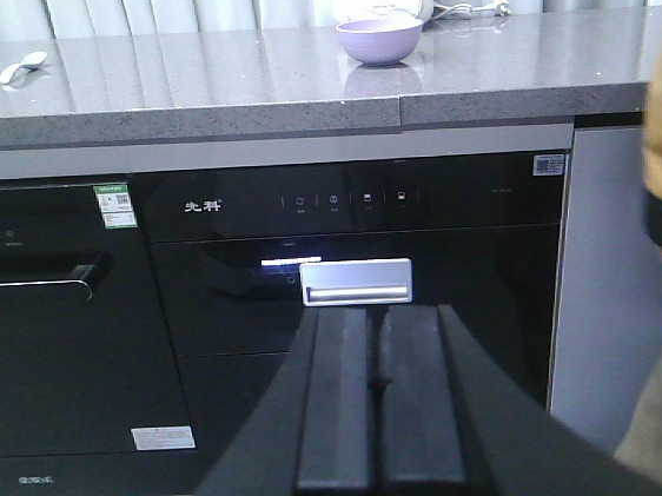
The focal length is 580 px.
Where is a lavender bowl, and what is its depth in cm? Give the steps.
Pixel: (375, 41)
Edge pixels: (342, 45), (418, 38)
Size in pixels = sqrt((418 - 342)^2 + (45 - 38)^2) = 76 px
Physical size ≈ 11.6 cm
Depth = focal length * physical size / size in pixels = 580 * 11.6 / 76 = 88.5 cm
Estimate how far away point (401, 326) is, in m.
0.103
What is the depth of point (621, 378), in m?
0.948
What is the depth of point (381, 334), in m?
0.103
